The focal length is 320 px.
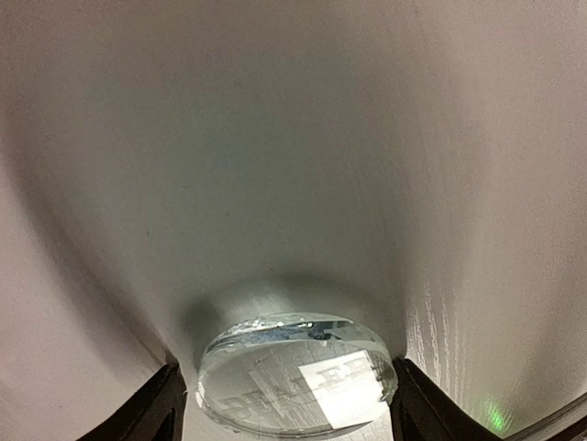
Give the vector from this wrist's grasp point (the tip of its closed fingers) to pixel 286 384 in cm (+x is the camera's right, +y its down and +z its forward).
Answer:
(0.1, -0.4, -0.9)

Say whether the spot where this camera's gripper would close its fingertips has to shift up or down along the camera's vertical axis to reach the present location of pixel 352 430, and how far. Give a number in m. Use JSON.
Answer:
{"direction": "down", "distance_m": 0.025}

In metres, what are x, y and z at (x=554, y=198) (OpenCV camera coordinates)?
(0.075, -0.006, 0.066)

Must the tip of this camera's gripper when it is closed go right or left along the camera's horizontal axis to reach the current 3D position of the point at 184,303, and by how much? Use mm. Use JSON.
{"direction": "left", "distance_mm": 26}

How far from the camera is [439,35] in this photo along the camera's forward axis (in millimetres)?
50

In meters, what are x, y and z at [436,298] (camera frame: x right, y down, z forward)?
(0.041, 0.021, 0.079)

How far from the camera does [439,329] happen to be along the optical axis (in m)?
0.09

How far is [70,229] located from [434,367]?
120mm

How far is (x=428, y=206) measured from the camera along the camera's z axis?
0.07 meters

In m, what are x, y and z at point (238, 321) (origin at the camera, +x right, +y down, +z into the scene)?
(-0.013, 0.027, 0.080)

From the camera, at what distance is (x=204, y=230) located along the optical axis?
0.07m

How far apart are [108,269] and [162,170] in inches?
1.30

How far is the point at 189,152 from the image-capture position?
0.06 m

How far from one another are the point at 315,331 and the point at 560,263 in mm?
84

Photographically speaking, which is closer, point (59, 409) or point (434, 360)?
point (434, 360)

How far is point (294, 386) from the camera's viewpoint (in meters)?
0.08

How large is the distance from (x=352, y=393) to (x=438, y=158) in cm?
7.2

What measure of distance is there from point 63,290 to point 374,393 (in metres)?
0.10

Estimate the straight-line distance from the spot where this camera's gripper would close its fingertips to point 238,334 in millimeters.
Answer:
29

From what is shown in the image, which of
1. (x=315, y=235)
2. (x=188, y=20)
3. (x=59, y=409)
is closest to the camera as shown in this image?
(x=188, y=20)

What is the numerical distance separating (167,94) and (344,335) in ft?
0.23

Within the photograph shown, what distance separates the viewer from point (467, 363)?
9.5cm

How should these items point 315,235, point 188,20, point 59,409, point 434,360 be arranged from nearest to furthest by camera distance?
point 188,20 → point 315,235 → point 434,360 → point 59,409

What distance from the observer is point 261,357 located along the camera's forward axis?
0.259 ft

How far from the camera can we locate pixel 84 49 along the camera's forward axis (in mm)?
49

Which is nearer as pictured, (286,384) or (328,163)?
(328,163)
